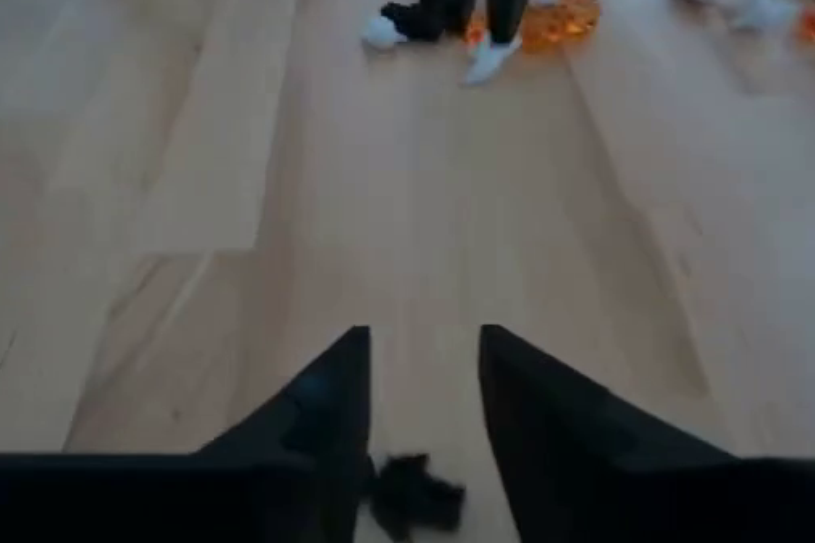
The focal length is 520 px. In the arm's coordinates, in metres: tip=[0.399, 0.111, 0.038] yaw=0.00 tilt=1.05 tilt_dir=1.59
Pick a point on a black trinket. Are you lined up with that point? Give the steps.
Black trinket: pixel (413, 492)
Where the gripper would land, going straight down: (418, 426)
Offset right in the image: about -0.002 m
Offset up in the image: about -0.017 m
Image right, in the arm's axes = (cos(yaw), sin(yaw)) = (cos(0.00), sin(0.00)) = (1.000, 0.000)
Image up, in the arm's axes = (-sin(yaw), cos(yaw)) = (0.000, 1.000)
Move = offset right * image right + offset up * image up = -0.002 * (1.000, 0.000) + (-0.017) * (0.000, 1.000) = (-0.002, -0.017) m
New position = tip + move = (0.399, 0.111) + (-0.002, -0.017) = (0.397, 0.094) m
Length of the move = sqrt((-0.002)^2 + (-0.017)^2) = 0.017 m
Lined up (within 0.02 m)? 0.017 < 0.02, so yes
